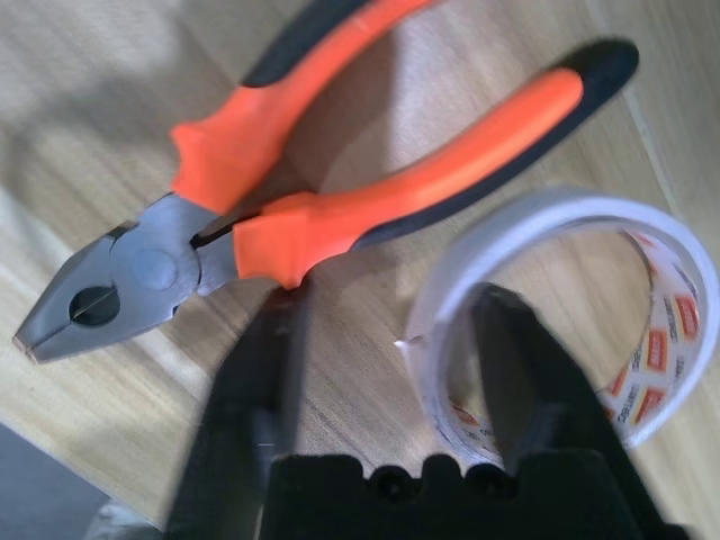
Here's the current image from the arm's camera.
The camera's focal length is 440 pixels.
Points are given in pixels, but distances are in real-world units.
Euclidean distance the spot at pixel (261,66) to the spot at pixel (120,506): 13.7 centimeters
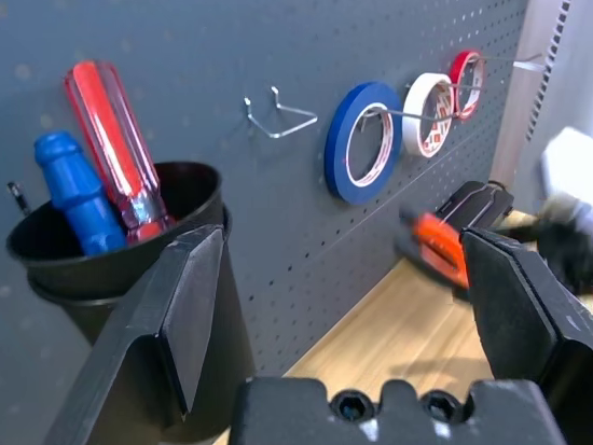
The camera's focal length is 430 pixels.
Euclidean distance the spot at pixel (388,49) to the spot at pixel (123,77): 26.2 centimeters
